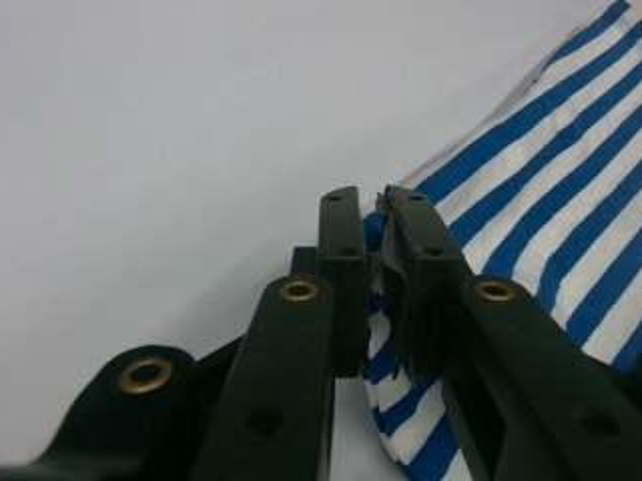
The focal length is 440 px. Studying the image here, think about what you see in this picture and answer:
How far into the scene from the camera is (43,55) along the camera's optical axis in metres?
0.187

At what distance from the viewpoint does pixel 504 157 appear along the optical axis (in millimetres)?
186

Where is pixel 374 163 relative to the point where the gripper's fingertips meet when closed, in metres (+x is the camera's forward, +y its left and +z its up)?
(0.072, -0.008, 0.035)

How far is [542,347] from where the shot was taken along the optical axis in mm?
61

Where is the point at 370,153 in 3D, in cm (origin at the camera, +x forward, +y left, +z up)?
(18.6, -2.1, 3.7)

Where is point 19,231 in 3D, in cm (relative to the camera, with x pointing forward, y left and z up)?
(14.4, 9.8, 0.3)

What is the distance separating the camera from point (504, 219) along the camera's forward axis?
0.171 m

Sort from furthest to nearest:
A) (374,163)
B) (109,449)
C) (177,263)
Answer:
(374,163)
(177,263)
(109,449)

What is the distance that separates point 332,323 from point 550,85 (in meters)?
0.204

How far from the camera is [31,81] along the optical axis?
0.178m

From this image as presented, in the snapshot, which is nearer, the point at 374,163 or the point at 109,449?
the point at 109,449

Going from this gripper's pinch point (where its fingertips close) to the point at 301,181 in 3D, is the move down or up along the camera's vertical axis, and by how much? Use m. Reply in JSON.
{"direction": "up", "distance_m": 0.025}

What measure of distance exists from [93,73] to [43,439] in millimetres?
142

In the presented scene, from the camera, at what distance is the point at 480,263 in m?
0.159

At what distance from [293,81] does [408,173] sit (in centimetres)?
6.9

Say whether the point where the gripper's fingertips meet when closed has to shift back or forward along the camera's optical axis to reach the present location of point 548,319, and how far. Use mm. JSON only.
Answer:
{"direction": "back", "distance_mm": 43}

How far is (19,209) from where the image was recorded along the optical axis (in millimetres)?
148

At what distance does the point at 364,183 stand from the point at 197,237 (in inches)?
2.70

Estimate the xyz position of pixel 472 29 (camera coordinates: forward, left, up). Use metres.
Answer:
(0.248, -0.088, 0.123)

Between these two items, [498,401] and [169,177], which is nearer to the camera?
[498,401]

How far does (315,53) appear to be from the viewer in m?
0.214

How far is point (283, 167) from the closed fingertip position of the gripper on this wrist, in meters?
0.077

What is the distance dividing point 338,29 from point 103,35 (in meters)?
0.112

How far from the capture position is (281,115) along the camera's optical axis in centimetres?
19.0

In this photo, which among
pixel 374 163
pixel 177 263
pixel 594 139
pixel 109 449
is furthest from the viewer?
pixel 594 139

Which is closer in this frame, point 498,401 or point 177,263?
point 498,401
